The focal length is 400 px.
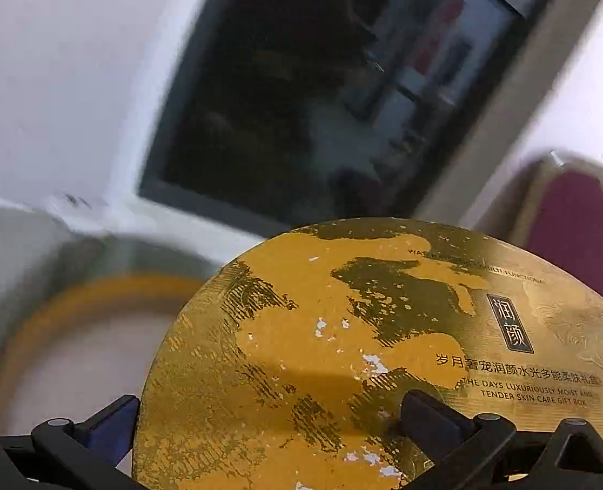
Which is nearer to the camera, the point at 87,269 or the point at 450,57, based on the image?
the point at 87,269

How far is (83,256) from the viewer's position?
0.50 m

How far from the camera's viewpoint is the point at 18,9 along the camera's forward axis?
355 mm

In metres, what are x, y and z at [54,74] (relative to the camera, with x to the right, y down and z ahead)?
(-0.314, -0.236, 0.417)

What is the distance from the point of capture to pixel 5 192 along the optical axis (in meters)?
0.49

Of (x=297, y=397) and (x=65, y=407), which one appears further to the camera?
(x=65, y=407)

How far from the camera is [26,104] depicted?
0.43 metres

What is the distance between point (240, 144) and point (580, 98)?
1.852ft

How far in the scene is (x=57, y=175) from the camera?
0.49 m

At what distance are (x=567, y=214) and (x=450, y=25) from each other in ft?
1.15

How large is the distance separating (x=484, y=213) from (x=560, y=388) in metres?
0.48

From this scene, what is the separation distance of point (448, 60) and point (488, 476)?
651 millimetres

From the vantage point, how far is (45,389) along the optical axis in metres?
0.30

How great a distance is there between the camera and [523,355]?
0.17m

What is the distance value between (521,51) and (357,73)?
285mm

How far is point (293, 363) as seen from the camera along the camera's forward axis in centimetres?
14.8

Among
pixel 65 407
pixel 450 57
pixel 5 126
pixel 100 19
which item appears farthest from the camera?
pixel 450 57

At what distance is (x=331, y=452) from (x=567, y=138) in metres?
0.63

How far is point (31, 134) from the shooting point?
45.4 centimetres

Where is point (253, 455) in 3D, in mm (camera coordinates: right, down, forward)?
(-15, 67, 115)

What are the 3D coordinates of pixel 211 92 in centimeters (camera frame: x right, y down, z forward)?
(-13.7, -24.3, 58.8)

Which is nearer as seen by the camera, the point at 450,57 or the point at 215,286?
the point at 215,286

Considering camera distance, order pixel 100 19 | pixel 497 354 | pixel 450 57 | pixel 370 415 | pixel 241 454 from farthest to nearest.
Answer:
pixel 450 57 > pixel 100 19 > pixel 497 354 > pixel 370 415 > pixel 241 454
